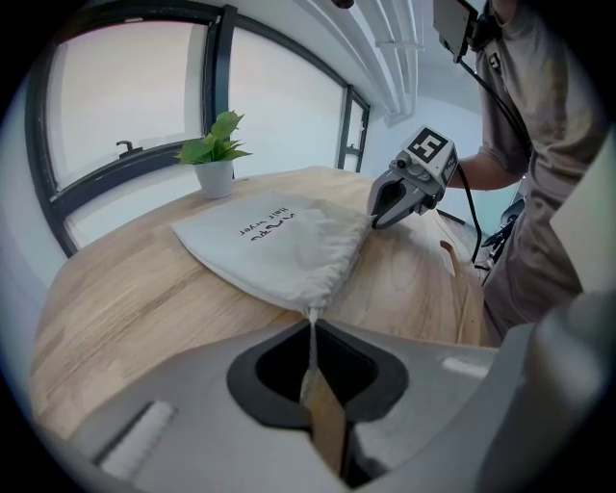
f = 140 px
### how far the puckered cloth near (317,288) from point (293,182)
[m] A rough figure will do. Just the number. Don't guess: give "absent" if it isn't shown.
0.47

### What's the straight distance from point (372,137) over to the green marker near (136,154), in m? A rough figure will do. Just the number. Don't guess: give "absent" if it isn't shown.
absent

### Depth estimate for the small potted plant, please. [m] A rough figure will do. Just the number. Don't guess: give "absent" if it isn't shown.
0.30

